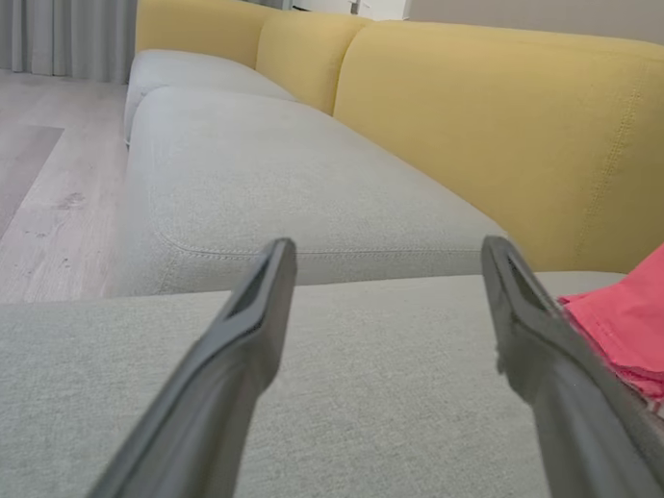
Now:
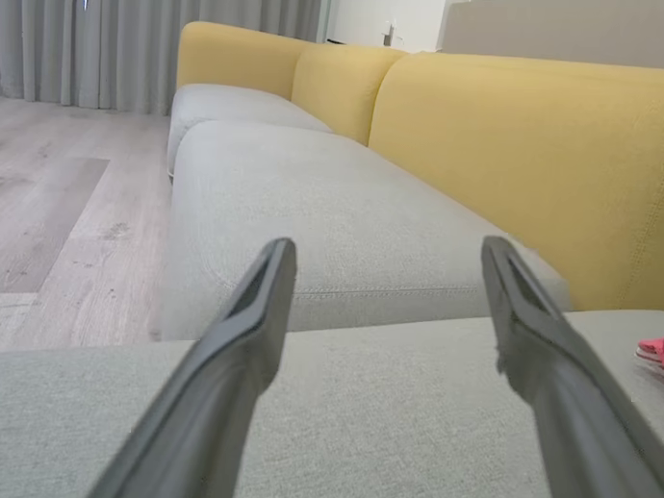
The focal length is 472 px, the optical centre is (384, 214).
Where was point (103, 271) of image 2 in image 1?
[57, 241]
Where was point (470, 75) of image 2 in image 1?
[433, 42]
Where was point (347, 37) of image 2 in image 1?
[313, 4]
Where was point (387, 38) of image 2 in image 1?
[354, 6]
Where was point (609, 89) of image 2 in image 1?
[566, 57]
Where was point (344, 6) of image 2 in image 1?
out of view
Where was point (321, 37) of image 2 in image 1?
[287, 2]
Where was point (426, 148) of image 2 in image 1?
[390, 117]
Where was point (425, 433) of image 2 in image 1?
[361, 377]
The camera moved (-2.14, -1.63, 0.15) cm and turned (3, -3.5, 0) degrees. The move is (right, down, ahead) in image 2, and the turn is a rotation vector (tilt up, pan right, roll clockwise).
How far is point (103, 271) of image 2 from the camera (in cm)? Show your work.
Match in image 1: (57, 241)
Lens distortion: small
Corrected for the turn = (57, 241) rotated by (-3, 3.5, 0) degrees = (97, 264)
Disparity in y = 264 - 271 = -7 px, too small to triangulate
Estimated depth: about 113.2 cm
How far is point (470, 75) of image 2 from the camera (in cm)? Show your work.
Match in image 1: (433, 42)
Lens distortion: small
Corrected for the turn = (433, 42) rotated by (-3, 3.5, 0) degrees = (461, 68)
Disparity in x = 461 - 470 = -9 px, too small to triangulate
Estimated depth: about 113.6 cm
